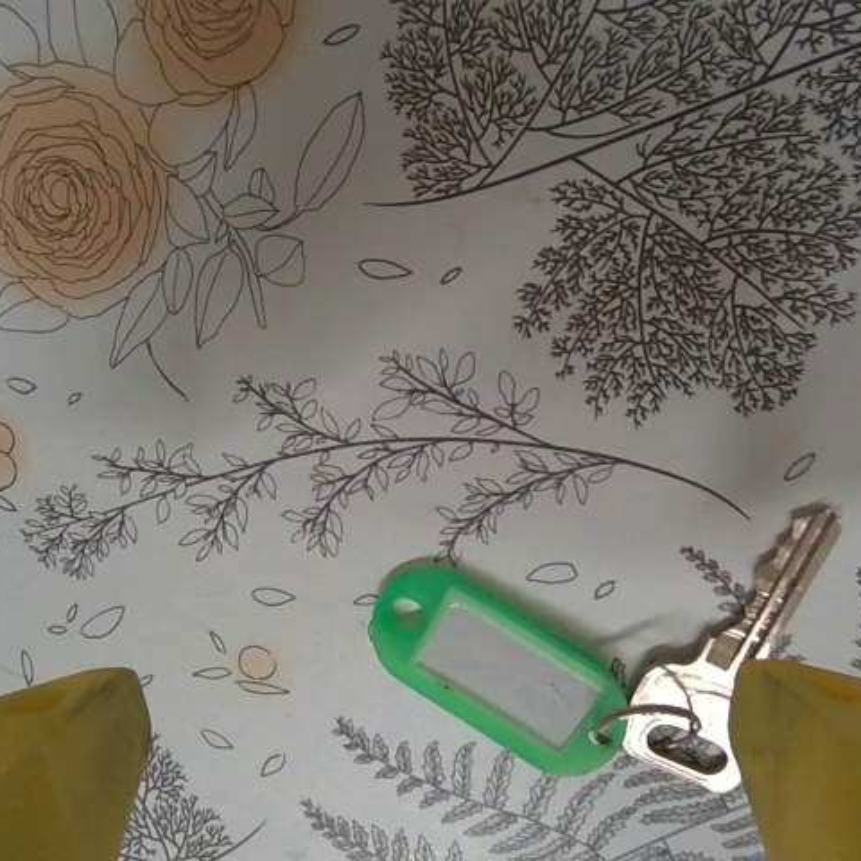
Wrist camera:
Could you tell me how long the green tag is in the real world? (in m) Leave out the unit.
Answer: 0.050
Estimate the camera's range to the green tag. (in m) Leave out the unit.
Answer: 0.126
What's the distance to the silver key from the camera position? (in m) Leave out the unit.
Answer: 0.121
